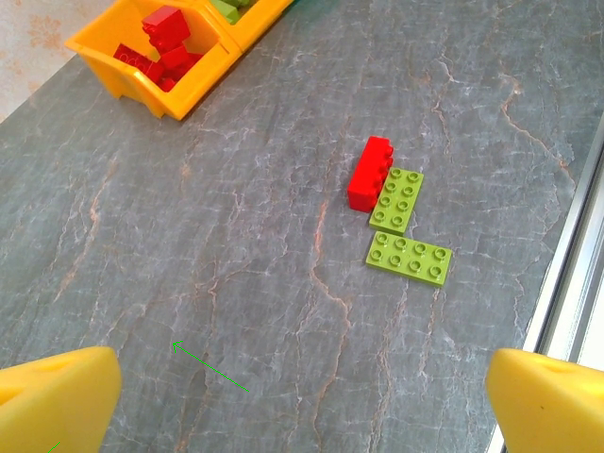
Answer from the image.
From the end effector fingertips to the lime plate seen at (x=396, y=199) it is 26.2 cm.
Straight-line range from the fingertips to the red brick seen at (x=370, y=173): 25.6 cm.
